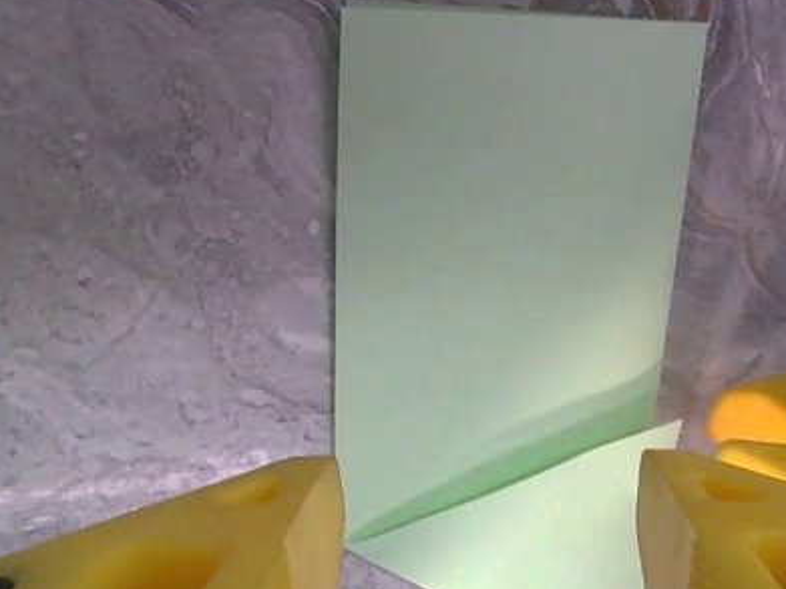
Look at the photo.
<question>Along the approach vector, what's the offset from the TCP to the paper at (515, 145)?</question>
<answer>Something like 85 mm.</answer>
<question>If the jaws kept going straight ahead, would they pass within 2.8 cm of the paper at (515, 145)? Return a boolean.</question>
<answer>True</answer>
